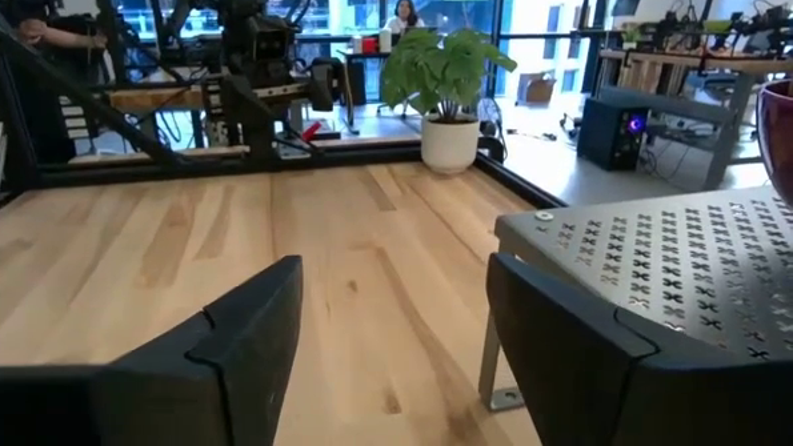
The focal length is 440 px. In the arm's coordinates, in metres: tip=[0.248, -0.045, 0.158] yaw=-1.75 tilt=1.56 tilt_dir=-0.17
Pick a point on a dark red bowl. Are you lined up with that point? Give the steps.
Dark red bowl: at (768, 131)
Going straight down, the gripper lands: below the picture
Gap right in the picture ≈ 0.152 m
Gap up in the picture ≈ 0.079 m
Picture right, in the arm's axes = (cos(yaw), sin(yaw)) = (cos(-1.75), sin(-1.75)) = (-0.178, -0.984)
Picture up, in the arm's axes = (-sin(yaw), cos(yaw)) = (0.984, -0.178)
Move = gap right · picture right + gap up · picture up = 0.152 · (-0.178, -0.984) + 0.079 · (0.984, -0.178) = (0.051, -0.164) m
Goal = tip + move = (0.248, -0.045) + (0.051, -0.164) = (0.299, -0.209) m
Distance to move = √(0.051² + (-0.164)²) = 0.172 m
Lined up (within 0.02 m)? 0.172 ≥ 0.02, so no
